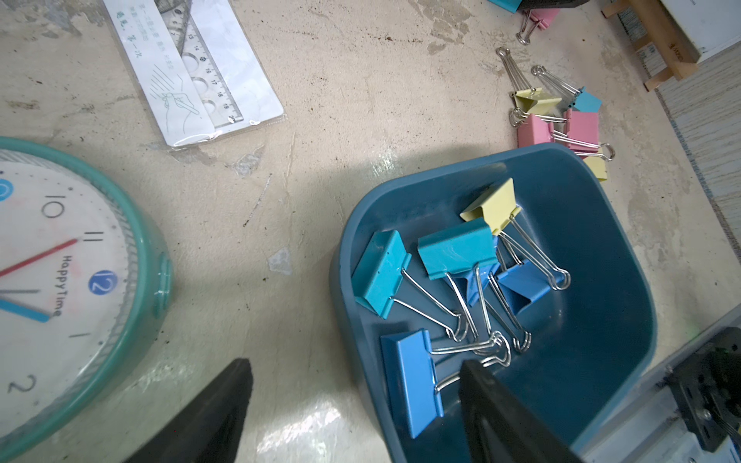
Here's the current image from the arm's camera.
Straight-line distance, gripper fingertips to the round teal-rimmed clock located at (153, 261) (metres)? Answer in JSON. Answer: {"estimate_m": 0.110}
